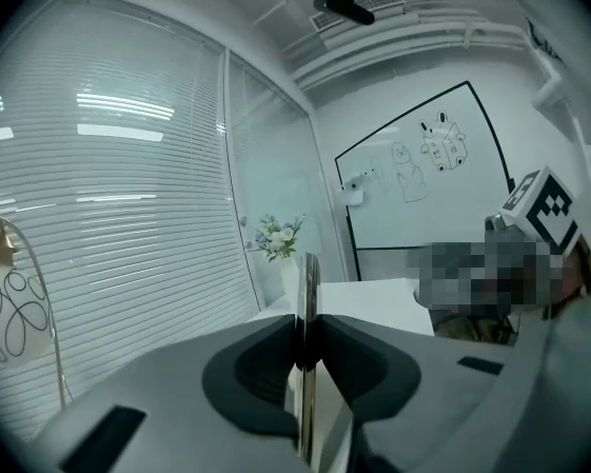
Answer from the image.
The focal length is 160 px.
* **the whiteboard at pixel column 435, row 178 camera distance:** 68.4 cm
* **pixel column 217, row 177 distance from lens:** 59.0 cm
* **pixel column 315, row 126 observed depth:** 154.2 cm
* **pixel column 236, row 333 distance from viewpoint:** 7.7 cm
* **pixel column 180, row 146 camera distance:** 46.6 cm
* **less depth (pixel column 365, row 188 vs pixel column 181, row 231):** Pixel column 181, row 231
